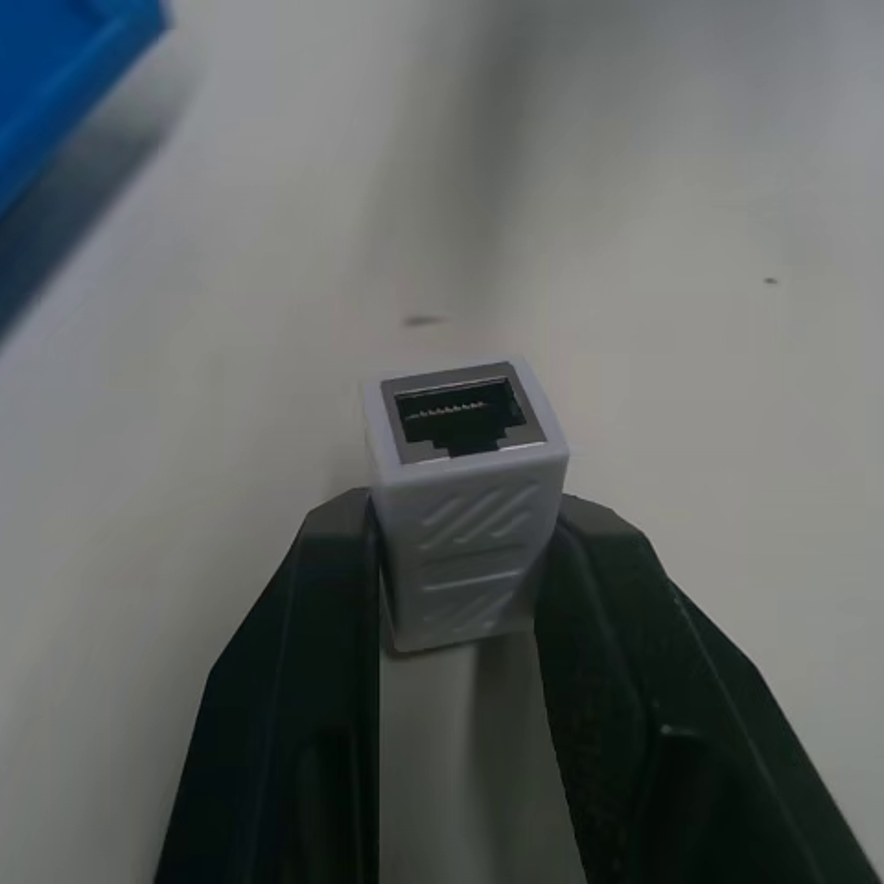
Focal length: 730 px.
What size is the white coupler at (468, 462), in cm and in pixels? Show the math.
True size ≈ 3.5 cm
Endpoints: (456, 368), (492, 634)
Apparent size = √((492 - 456)² + (634 - 368)²) = 268 px
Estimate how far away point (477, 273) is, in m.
0.143
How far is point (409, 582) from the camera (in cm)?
8.7
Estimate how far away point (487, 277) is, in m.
0.142
